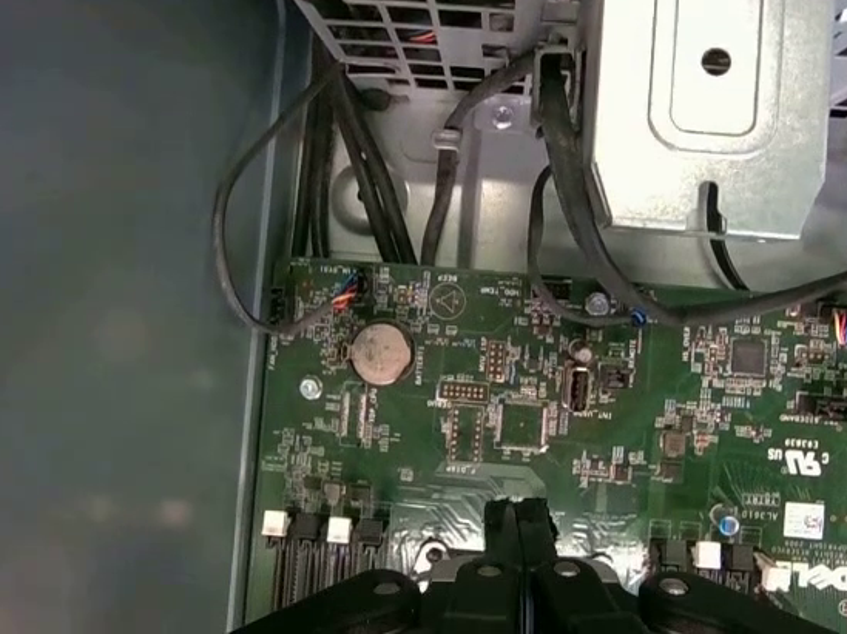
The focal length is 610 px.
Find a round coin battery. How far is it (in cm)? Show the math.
Pixel: (381, 350)
Edge pixels: (352, 358), (412, 351)
Apparent size = √((412 − 352)² + (358 − 351)²) = 60 px
Actual size ≈ 2.0 cm
Distance = focal length × actual size / apparent size = 610 × 2.0 / 60 = 20.3 cm
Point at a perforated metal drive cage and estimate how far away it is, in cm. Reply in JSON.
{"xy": [713, 96], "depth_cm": 12.5}
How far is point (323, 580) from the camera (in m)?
0.20
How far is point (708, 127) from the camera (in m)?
0.12
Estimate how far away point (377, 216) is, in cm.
21.9
